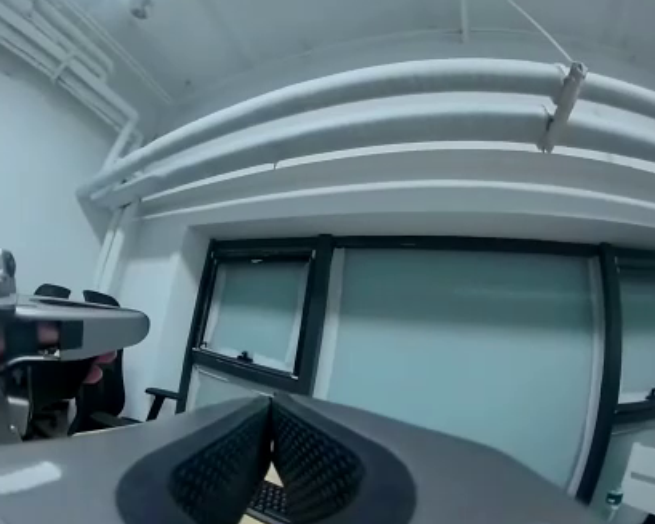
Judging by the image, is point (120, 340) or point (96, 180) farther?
point (96, 180)

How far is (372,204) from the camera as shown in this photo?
1.154 m

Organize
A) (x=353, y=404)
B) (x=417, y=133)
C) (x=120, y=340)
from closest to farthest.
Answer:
(x=120, y=340) < (x=417, y=133) < (x=353, y=404)

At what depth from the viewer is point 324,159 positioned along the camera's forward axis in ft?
3.778

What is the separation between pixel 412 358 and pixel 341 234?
77.8 centimetres

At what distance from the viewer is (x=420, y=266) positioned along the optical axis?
1.342 meters

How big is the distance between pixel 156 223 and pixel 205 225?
601 mm

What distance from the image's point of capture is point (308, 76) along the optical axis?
5.164 feet

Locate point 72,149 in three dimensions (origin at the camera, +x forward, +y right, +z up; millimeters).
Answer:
(1244, -2082, 1017)

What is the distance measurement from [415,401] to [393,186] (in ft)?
3.470

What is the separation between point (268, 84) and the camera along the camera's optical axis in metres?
1.681

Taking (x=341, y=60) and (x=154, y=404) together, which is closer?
(x=154, y=404)

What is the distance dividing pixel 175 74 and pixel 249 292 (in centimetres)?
210.4

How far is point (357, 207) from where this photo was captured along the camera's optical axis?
1168 millimetres

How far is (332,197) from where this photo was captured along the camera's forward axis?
123.1 centimetres

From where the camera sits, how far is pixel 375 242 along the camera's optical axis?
141.3 cm

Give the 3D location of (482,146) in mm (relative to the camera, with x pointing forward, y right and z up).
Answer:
(945, 681, 488)

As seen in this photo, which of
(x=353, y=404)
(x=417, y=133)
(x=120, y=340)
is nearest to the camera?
(x=120, y=340)

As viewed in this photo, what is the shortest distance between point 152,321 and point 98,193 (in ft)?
4.086

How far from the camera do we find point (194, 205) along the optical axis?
158.2cm

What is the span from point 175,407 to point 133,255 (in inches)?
50.31

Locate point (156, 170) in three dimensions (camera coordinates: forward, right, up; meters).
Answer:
(1.269, -1.084, 0.620)
